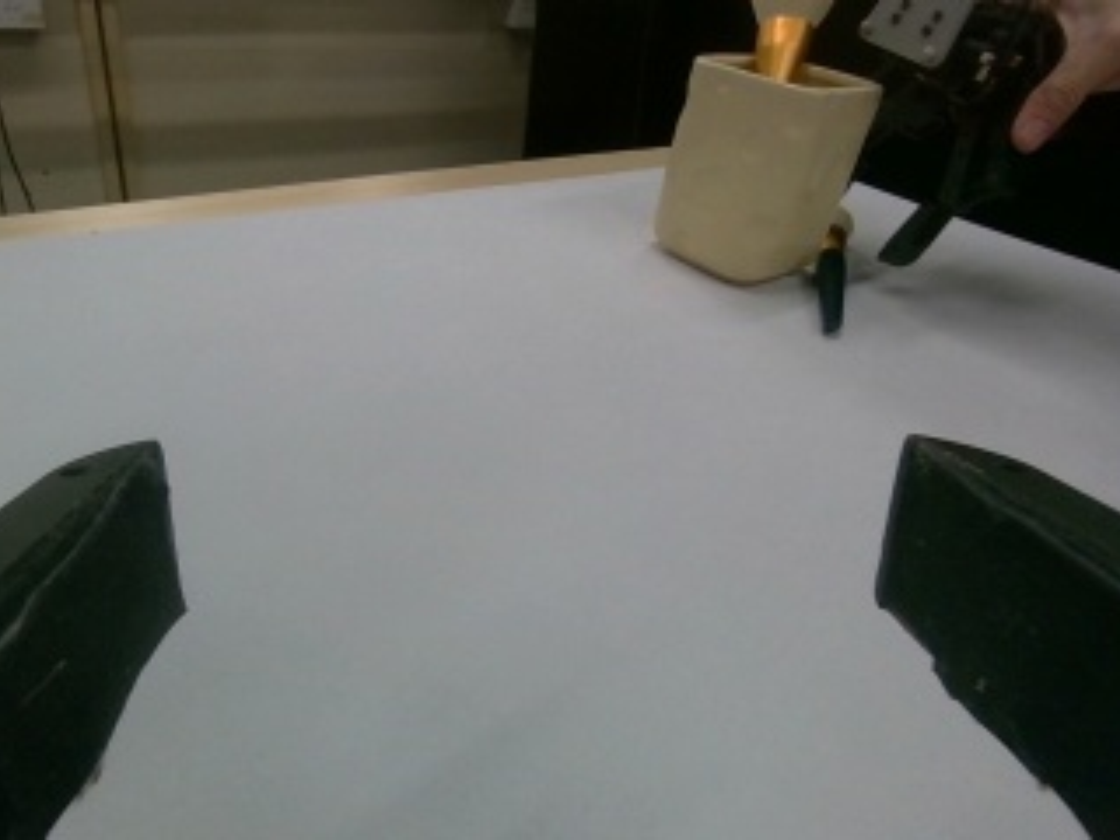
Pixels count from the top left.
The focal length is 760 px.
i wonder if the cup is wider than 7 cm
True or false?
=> true
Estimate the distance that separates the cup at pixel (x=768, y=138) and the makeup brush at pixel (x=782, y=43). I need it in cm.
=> 7.8 cm
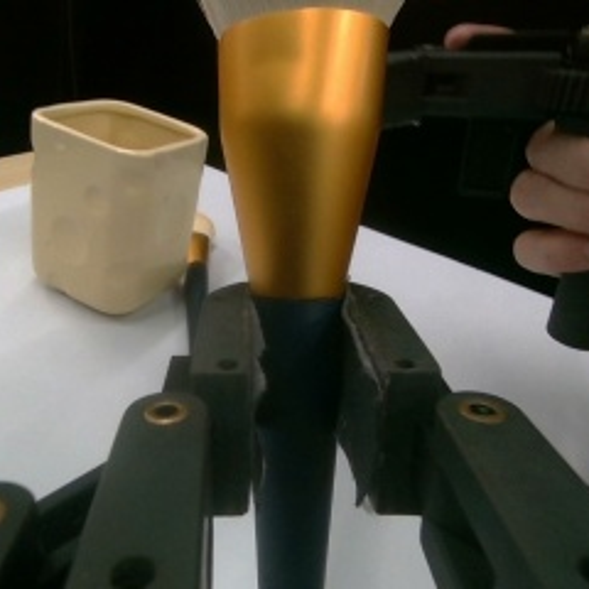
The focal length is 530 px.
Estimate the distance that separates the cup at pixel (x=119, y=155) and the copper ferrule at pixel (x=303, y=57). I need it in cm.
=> 21.5 cm
